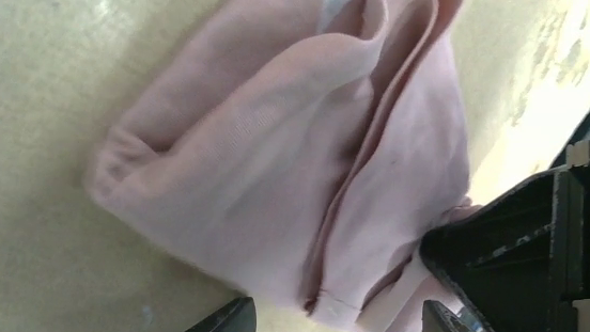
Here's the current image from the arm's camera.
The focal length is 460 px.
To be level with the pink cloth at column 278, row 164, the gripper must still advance 0.016 m.
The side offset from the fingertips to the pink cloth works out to 0.014 m left.
